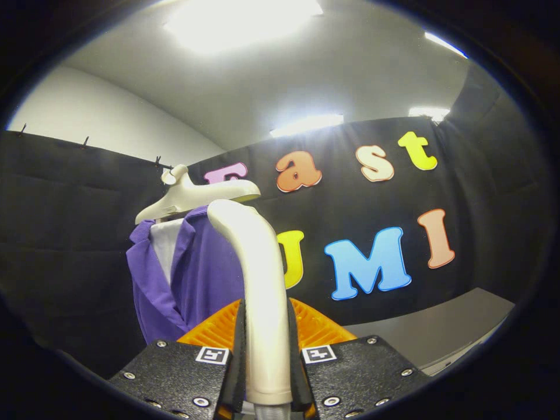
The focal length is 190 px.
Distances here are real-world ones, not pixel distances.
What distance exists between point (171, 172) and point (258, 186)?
0.63m

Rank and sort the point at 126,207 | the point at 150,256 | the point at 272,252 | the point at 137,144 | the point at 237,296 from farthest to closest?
the point at 137,144, the point at 126,207, the point at 150,256, the point at 237,296, the point at 272,252

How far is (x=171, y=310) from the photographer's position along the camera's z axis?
272mm

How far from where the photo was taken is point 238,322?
9.0 centimetres

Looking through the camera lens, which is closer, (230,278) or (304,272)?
(230,278)

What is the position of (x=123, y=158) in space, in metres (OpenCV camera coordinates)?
(-0.983, -0.393, 0.874)

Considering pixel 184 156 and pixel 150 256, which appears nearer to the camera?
pixel 150 256

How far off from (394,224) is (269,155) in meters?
0.76

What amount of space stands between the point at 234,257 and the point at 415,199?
32.23 inches

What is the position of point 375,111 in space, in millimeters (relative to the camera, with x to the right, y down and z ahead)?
(1508, -1739, 2304)

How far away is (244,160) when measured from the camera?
3.482ft

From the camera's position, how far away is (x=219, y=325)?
8.5 centimetres

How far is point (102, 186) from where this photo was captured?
695 mm

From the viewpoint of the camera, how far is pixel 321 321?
92mm

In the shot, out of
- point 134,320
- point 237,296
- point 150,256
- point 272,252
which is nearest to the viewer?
point 272,252

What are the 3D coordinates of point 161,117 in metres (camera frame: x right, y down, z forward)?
(-1.385, -1.311, 1.724)

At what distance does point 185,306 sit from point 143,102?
2406 millimetres

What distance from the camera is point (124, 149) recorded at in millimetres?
1152

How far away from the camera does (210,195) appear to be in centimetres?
36.6

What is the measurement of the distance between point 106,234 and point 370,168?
135.4 cm

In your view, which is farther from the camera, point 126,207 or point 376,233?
point 126,207

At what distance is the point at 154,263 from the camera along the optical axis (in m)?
0.33

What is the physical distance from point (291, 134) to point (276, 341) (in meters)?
1.15
